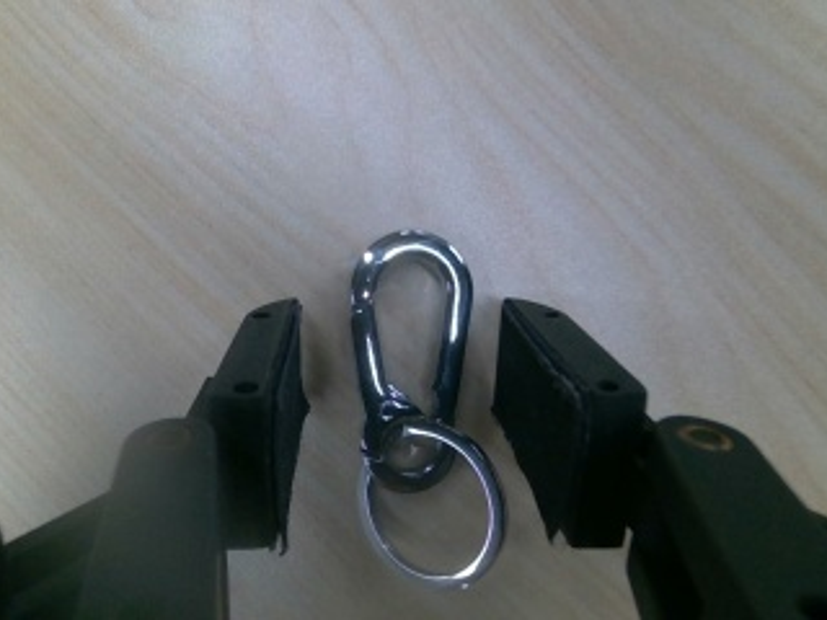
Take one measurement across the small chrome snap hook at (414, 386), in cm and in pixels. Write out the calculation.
Physical span ≈ 7.2 cm
Edges: (392, 232), (444, 585)
Span in the image = √((444 - 392)² + (585 - 232)²) = 357 px
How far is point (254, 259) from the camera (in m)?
0.113
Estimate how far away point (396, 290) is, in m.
0.112
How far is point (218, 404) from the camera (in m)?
0.069
